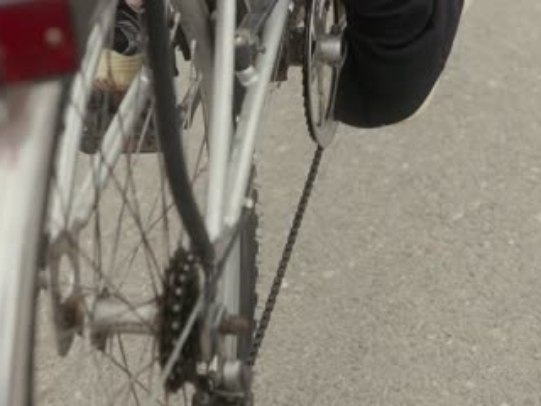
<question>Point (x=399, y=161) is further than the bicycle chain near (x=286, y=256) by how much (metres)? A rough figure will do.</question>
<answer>About 0.3 meters</answer>
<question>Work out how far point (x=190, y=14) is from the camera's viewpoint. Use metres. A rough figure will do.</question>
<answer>About 1.3 meters</answer>
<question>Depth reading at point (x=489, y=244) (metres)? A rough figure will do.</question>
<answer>About 1.8 meters</answer>
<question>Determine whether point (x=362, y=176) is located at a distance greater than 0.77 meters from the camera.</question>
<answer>Yes</answer>
